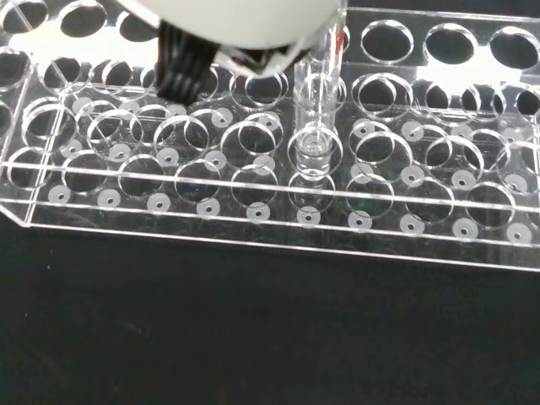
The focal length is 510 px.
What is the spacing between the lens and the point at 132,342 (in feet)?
0.740

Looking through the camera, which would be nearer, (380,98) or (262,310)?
(380,98)

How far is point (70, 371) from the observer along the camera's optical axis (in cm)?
22.2

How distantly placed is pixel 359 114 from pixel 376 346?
3.91 inches

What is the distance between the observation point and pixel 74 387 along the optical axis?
8.63 inches

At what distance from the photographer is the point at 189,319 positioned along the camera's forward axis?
0.229 meters

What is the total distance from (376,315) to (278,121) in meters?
0.096

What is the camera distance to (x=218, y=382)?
0.219 metres

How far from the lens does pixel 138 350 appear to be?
22.4cm

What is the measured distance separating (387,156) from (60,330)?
15.9 centimetres

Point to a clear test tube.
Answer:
(314, 126)

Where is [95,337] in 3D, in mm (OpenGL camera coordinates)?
(-77, -59, -227)

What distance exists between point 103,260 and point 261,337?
3.20 inches

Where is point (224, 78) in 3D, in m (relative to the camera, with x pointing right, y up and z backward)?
(-0.020, 0.052, -0.213)

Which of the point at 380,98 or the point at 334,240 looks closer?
the point at 380,98

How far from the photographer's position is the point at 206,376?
0.720 feet

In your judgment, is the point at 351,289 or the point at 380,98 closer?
the point at 380,98

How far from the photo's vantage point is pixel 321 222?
0.241m
